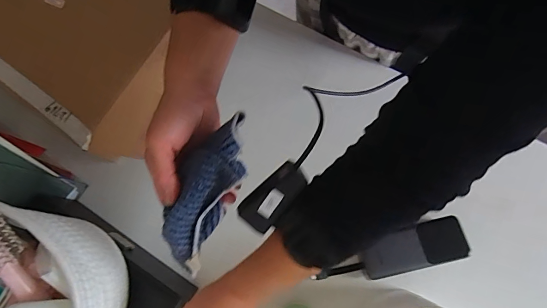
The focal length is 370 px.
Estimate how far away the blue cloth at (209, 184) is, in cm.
33.8
